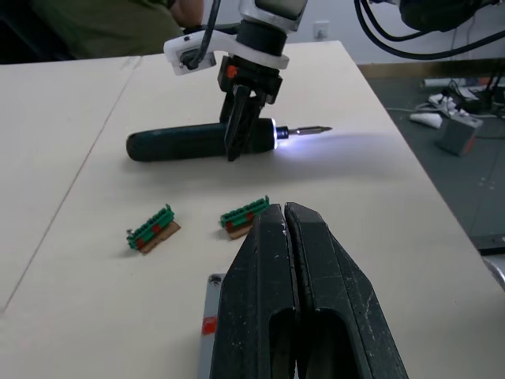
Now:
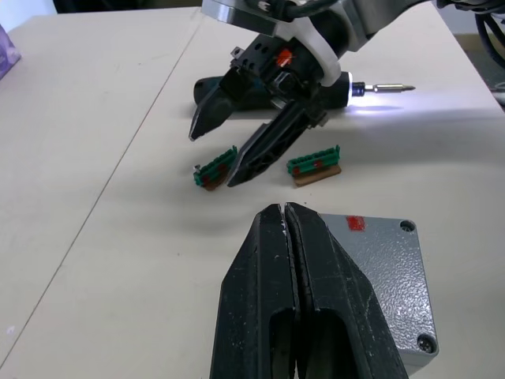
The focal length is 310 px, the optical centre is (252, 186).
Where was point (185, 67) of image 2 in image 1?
[116, 121]
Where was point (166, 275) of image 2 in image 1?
[104, 348]
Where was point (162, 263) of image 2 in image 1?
[98, 336]
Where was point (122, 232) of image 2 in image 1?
[54, 307]
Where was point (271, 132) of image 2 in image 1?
moved
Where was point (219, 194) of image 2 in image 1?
[156, 253]
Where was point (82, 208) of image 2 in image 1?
[7, 285]
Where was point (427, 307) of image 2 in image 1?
hidden
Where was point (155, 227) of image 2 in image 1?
[90, 297]
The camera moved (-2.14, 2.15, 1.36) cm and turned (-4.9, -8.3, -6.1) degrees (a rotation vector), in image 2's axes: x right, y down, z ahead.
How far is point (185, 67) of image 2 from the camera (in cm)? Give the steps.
In image 1: (116, 121)
Lens distortion: small
With the camera's turn undone = (116, 121) rotated by (4.9, 8.3, 6.1) degrees = (173, 85)
Parallax in y = 85 - 67 = 18 px
Pixels from centre = 85 - 186 = -101 px
Depth = (focal length * move down - pixels from centre * move ahead) / parallax = (310 * 2.15 - (-101) * 1.36) / 18 = (666.5 - (-137.36)) / 18 = 803.86 / 18 = 44.7 cm
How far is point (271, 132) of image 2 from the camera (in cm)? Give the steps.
In image 1: it moved, so can't triangulate
Depth by eye: about 21.7 cm
